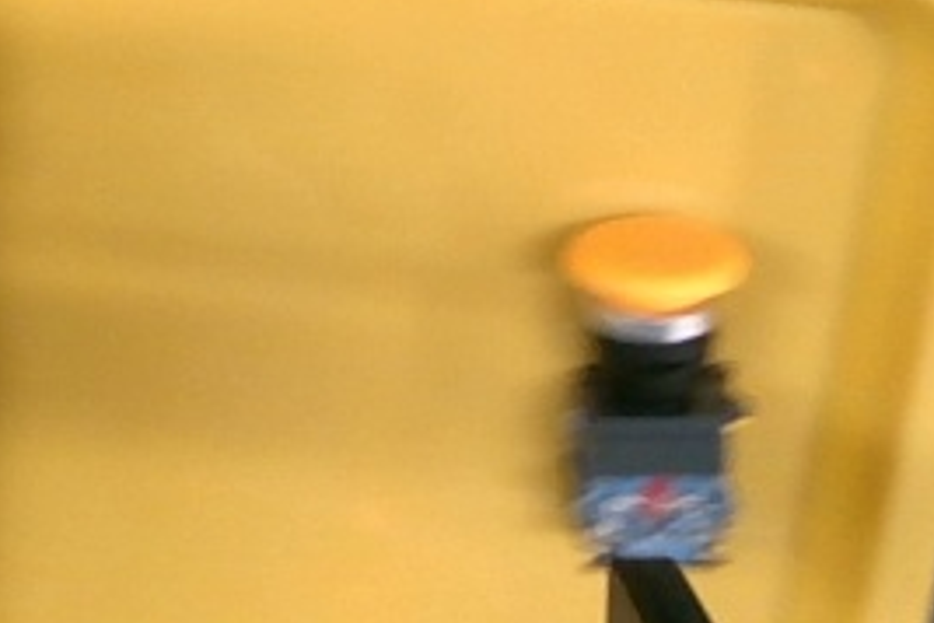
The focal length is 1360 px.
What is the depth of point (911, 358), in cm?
30.6
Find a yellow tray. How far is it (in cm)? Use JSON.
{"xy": [211, 603], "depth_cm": 36.4}
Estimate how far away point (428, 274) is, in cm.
33.6
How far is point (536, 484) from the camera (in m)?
0.347
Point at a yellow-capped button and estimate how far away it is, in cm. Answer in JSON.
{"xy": [662, 264], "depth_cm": 30.7}
